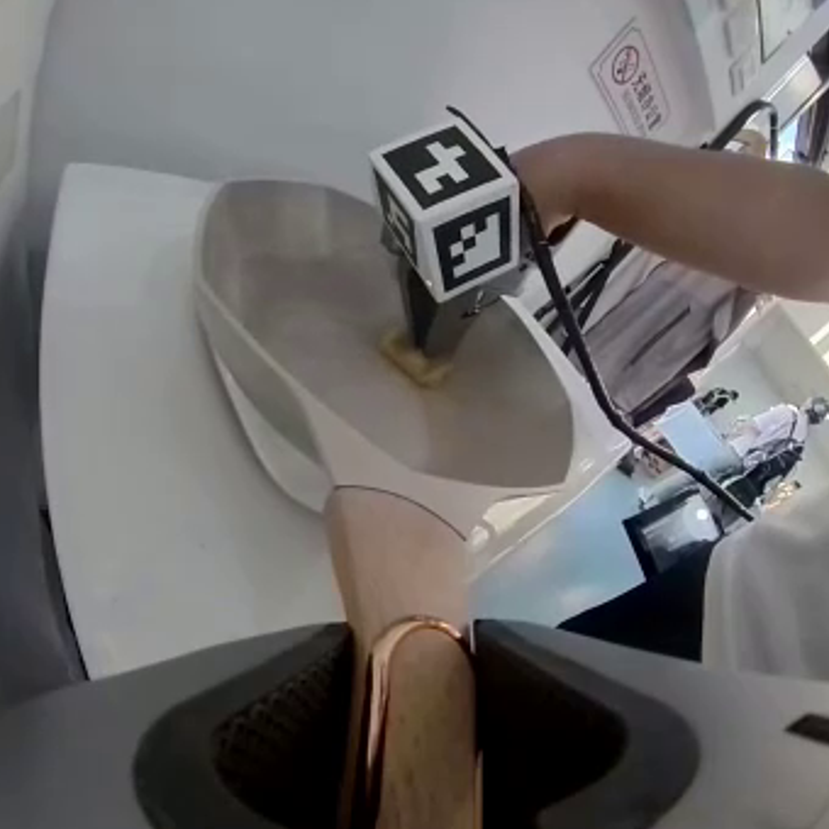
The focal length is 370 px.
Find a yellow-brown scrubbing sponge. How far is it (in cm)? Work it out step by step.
Pixel: (427, 374)
Opposite edges: (381, 340), (446, 379)
Apparent span = sqrt((446 - 381)^2 + (379 - 340)^2) = 76 px
Real span: about 7.4 cm
Distance = focal length * real span / apparent span = 370 * 7.4 / 76 = 36.0 cm
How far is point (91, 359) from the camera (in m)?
0.154
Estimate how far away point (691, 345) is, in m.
0.852
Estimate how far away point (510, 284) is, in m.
0.261
